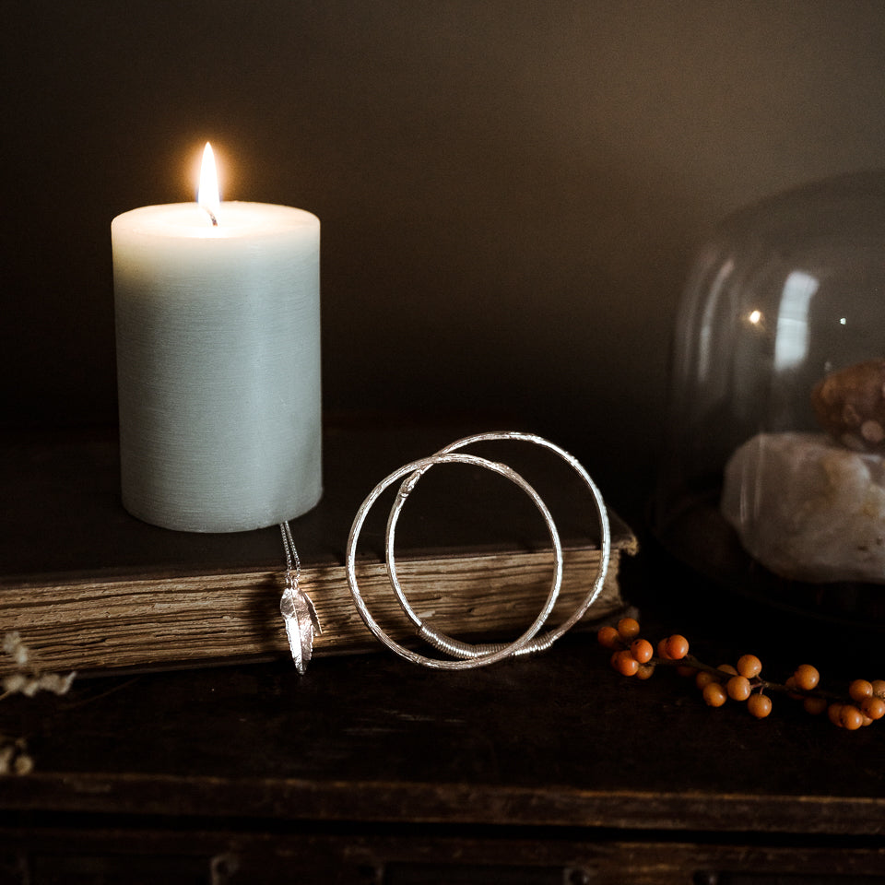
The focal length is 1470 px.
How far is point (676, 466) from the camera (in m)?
0.560
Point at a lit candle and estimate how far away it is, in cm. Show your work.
Location: (218, 360)
Edges: (207, 145), (224, 529)
Apparent size = √((224 − 207)² + (529 − 145)²) = 384 px
Real size ≈ 12.1 cm
Distance = focal length × real size / apparent size = 1470 × 12.1 / 384 = 46.3 cm
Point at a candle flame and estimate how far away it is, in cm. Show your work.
Location: (208, 184)
Edges: (206, 142), (213, 223)
Apparent size = √((213 − 206)² + (223 − 142)²) = 81 px
Real size ≈ 2.6 cm
Distance = focal length × real size / apparent size = 1470 × 2.6 / 81 = 47.2 cm
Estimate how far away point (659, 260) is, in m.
0.606
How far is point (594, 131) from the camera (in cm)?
58.4
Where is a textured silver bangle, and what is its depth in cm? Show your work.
Location: (487, 648)
Edges: (420, 635), (581, 466)
Apparent size = √((581 − 420)² + (635 − 466)²) = 233 px
Real size ≈ 7.3 cm
Distance = focal length × real size / apparent size = 1470 × 7.3 / 233 = 46.1 cm
